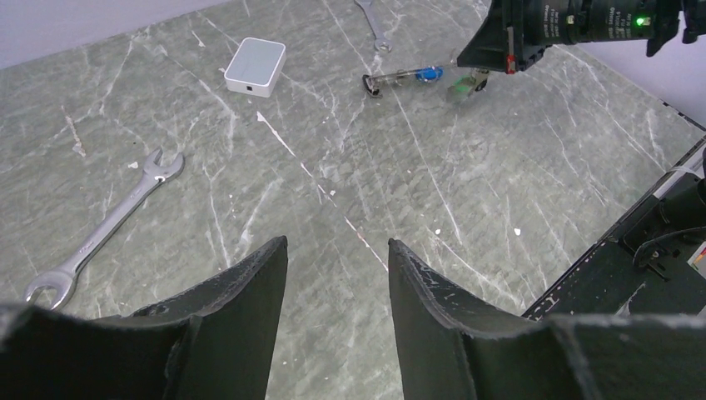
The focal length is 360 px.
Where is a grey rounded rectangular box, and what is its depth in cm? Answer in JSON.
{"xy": [253, 70], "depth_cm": 54.0}
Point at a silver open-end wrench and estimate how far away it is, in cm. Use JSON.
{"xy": [57, 279], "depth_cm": 37.4}
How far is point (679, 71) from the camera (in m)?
0.632
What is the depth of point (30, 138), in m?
0.468
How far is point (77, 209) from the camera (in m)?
0.423
